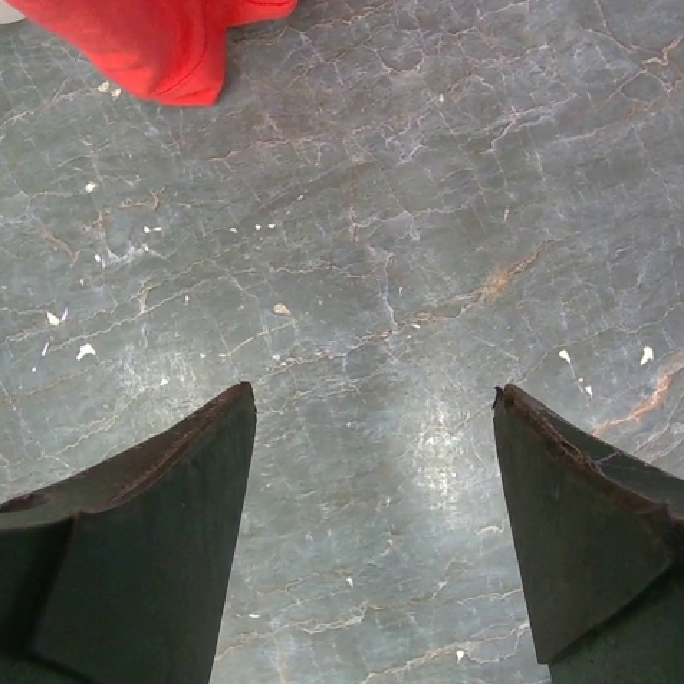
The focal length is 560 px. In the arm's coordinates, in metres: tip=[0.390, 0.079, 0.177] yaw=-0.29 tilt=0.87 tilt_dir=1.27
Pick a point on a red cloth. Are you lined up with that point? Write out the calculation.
Red cloth: at (155, 43)
Going straight down, the gripper lands at: (371, 363)
Offset right in the picture ≈ -0.094 m
Offset up in the picture ≈ 0.145 m
Picture right, in the arm's axes = (cos(yaw), sin(yaw)) = (cos(-0.29), sin(-0.29)) = (0.958, -0.286)
Picture up, in the arm's axes = (-sin(yaw), cos(yaw)) = (0.286, 0.958)
Move = offset right * picture right + offset up * picture up = -0.094 * (0.958, -0.286) + 0.145 * (0.286, 0.958) = (-0.049, 0.166) m
Target = tip + move = (0.390, 0.079) + (-0.049, 0.166) = (0.341, 0.245) m
Distance to move = sqrt((-0.049)^2 + 0.166^2) = 0.173 m
Lined up (within 0.02 m)? 0.173 >= 0.02, so no
